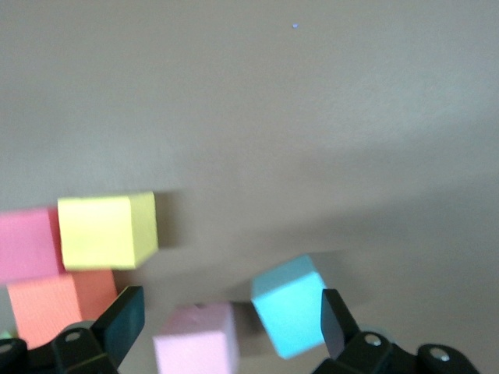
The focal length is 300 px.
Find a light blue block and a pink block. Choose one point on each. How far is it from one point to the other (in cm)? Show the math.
Light blue block: pixel (286, 292), depth ≈ 25.7 cm
Pink block: pixel (30, 235), depth ≈ 25.8 cm
Gap across the image ≈ 22.6 cm
Depth gap = 25.8 - 25.7 = 0.1 cm
Straight-line distance = √(gap across the image² + depth gap²) = √(22.6² + 0.1²) = 22.6 cm
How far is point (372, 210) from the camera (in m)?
0.306
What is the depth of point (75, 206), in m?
0.255
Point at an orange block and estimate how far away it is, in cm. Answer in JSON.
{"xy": [47, 304], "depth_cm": 25.9}
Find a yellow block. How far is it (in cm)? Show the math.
Position in the image: (110, 231)
Edge pixels: (106, 197), (110, 268)
Apparent size = √((110 - 106)² + (268 - 197)²) = 71 px
Physical size ≈ 6.2 cm
Depth = focal length · physical size / apparent size = 300 · 6.2 / 71 = 26.2 cm
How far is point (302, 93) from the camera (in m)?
0.299
